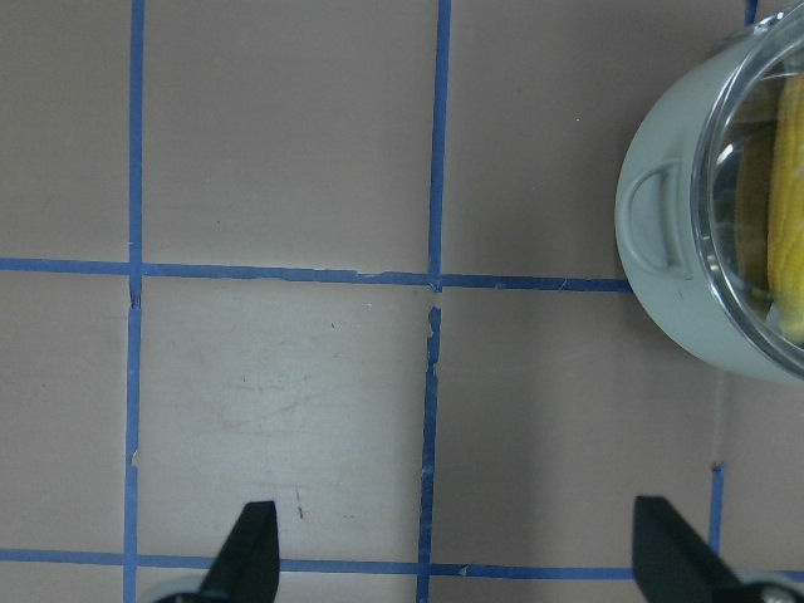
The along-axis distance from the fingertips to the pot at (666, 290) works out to 228 mm.
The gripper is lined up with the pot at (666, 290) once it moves 157 mm right and 41 mm up.
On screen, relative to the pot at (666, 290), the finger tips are lower.
